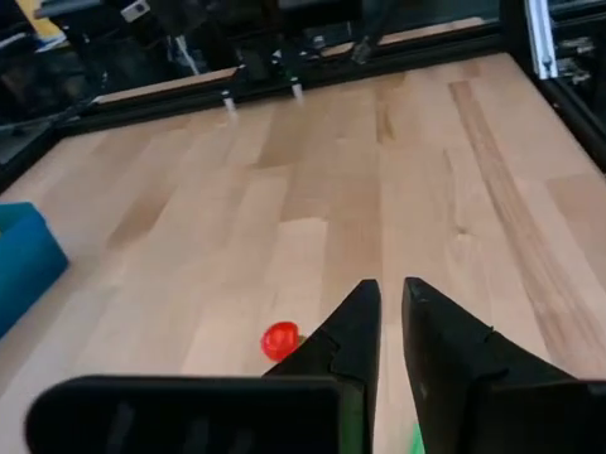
Guess how far the point at column 369, row 54 is from the lens. about 56.8 centimeters
Camera distance of the point at column 364, row 264? about 31.2 centimeters
distance camera the point at column 331, row 235 about 34.9 centimeters
